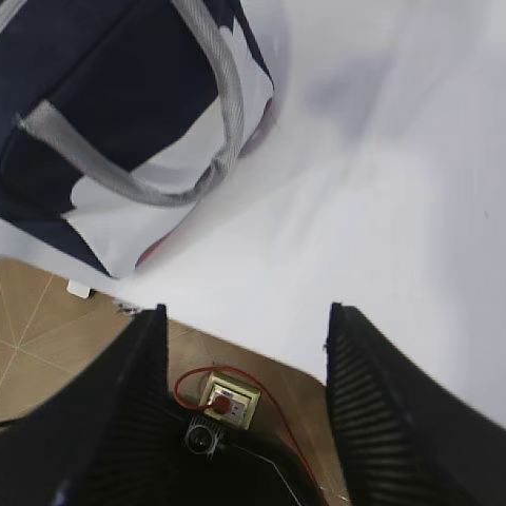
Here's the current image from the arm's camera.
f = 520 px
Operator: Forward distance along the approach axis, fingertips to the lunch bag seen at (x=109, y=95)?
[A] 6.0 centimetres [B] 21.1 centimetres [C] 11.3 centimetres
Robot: [B]
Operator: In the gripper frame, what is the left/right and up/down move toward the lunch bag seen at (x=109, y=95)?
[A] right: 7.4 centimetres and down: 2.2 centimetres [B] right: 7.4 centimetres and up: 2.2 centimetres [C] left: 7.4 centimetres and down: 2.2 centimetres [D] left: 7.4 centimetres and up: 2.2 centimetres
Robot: [D]
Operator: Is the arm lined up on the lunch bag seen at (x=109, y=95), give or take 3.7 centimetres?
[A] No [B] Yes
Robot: [A]
